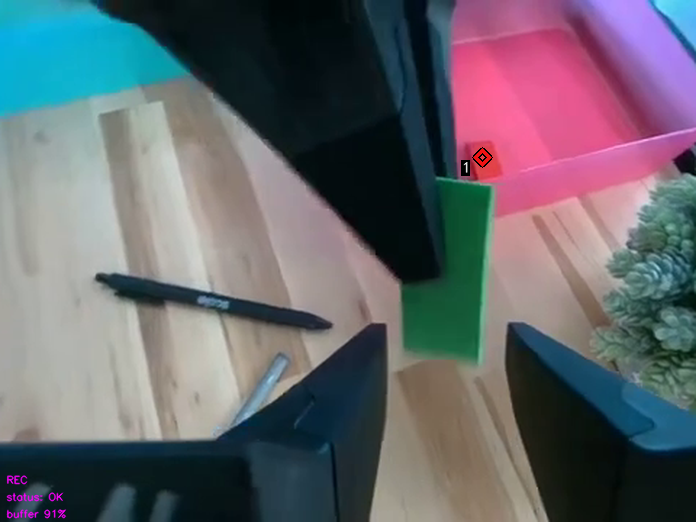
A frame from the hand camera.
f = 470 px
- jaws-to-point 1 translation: right 44 mm, then up 5 mm, then forward 261 mm
